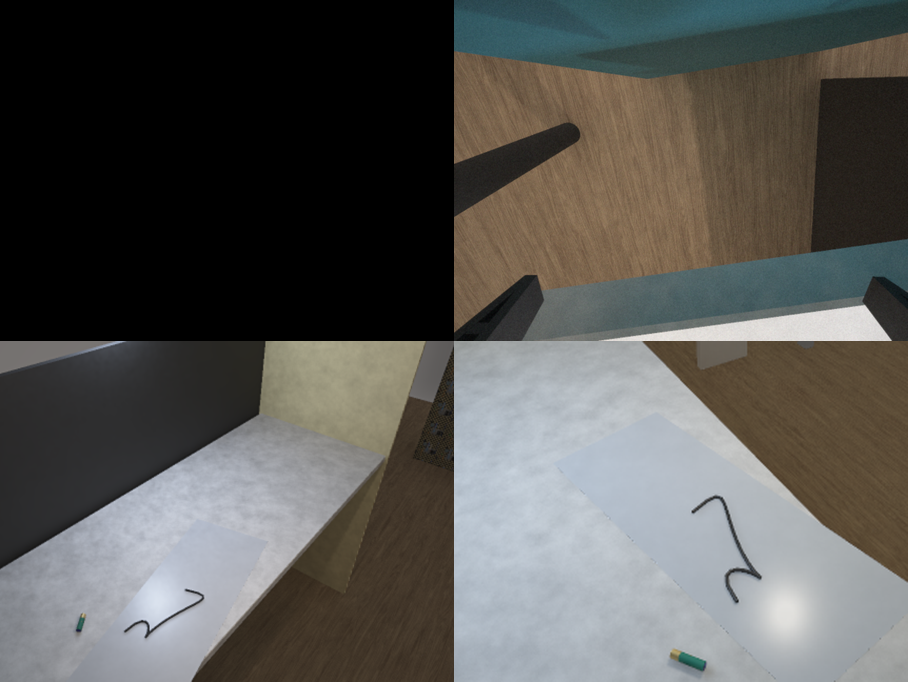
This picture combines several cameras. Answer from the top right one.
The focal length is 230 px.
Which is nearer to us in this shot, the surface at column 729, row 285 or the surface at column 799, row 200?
Should be the surface at column 729, row 285.
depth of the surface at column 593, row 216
I'd estimate 1129 mm.
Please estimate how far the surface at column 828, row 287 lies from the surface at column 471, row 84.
It comes to 1254 mm.
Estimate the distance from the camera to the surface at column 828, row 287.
I'd estimate 94 mm.
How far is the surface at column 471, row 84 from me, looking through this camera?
Approximately 909 mm.
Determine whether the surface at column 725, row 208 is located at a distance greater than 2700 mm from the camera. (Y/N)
N
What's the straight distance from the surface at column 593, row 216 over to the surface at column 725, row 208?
Estimated: 639 mm.
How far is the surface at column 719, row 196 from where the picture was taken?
It's roughly 1112 mm from the lens.
